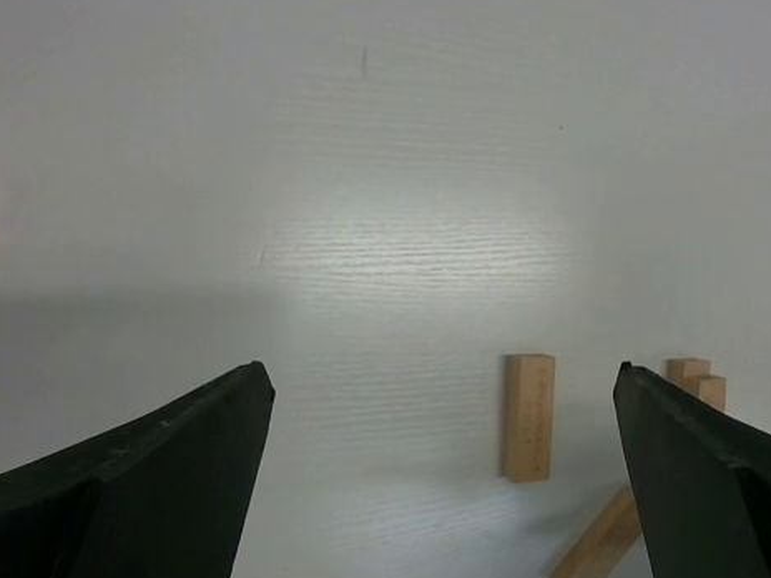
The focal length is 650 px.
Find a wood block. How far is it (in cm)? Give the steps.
Location: (615, 530)
Edges: (584, 531), (618, 559)
Apparent size = √((618 − 584)² + (559 − 531)²) = 44 px
True size ≈ 3.0 cm
Distance from the camera = focal length × true size / apparent size = 650 × 3.0 / 44 = 44.3 cm
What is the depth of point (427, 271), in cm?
35.9
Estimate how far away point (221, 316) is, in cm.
31.4
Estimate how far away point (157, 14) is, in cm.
29.2
